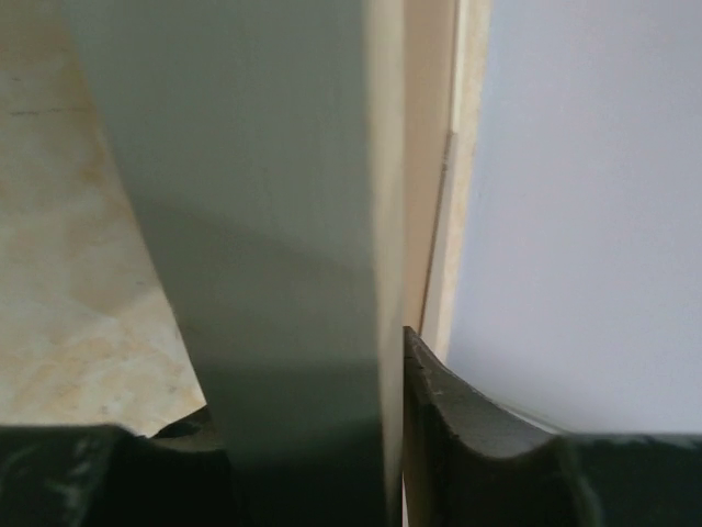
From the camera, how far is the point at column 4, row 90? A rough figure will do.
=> It's 0.16m away.
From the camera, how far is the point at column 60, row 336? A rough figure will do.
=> It's 0.20m away.
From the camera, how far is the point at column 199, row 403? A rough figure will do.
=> It's 0.30m away.
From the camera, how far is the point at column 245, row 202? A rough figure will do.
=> It's 0.05m away.
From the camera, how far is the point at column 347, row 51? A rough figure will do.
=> It's 0.04m away.
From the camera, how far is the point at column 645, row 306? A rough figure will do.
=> It's 0.57m away.
